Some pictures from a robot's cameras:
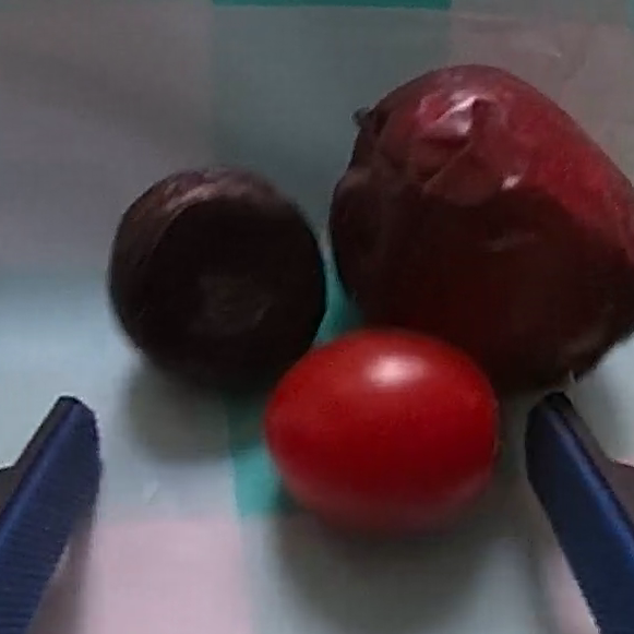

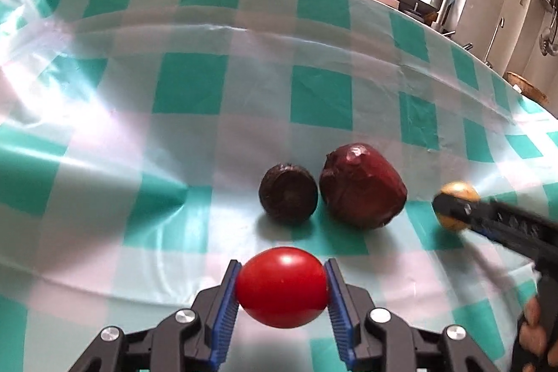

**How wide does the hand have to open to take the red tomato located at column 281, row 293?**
1.4 inches

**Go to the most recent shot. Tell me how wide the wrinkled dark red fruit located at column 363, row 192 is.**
2.6 inches

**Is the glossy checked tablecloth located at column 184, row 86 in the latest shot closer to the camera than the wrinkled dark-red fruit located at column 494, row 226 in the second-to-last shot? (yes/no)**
No

